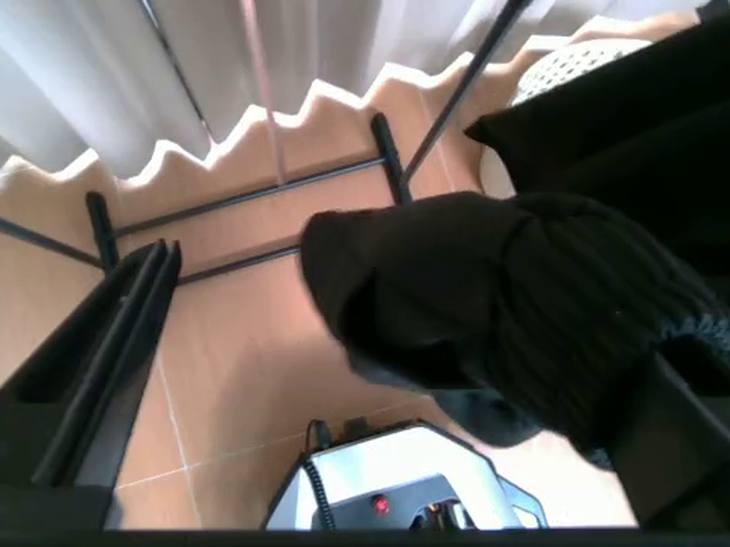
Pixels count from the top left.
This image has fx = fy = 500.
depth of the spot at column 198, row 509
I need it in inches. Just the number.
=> 44.6
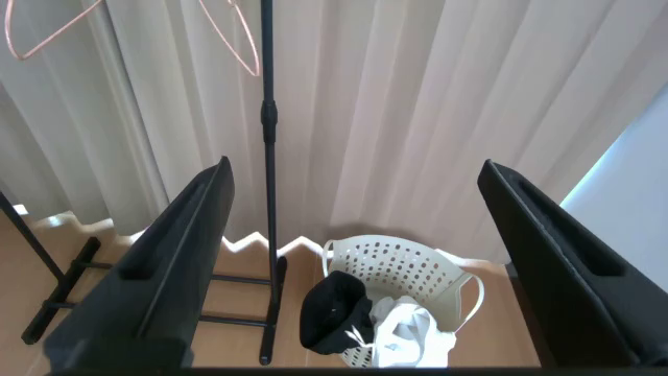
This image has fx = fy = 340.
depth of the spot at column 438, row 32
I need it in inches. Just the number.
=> 31.6
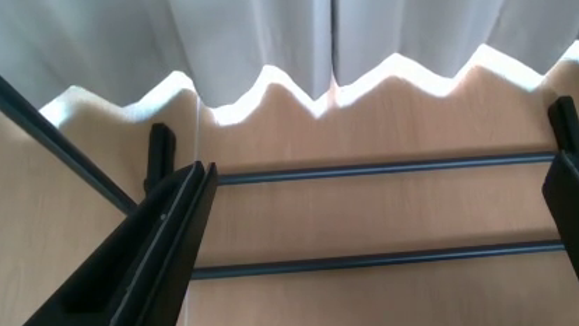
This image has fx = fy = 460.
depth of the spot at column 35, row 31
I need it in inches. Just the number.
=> 31.8
